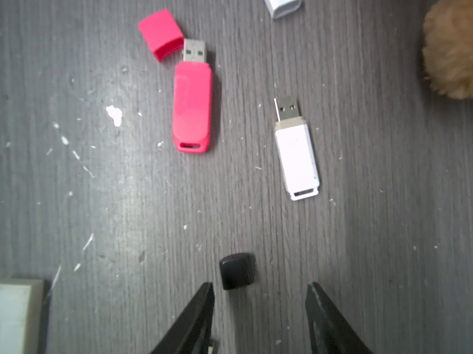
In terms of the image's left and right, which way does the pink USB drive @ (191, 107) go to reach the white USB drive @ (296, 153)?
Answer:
Right
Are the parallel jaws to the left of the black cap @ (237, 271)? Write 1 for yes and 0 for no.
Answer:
0
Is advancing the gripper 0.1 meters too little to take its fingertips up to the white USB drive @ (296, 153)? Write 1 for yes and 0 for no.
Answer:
0
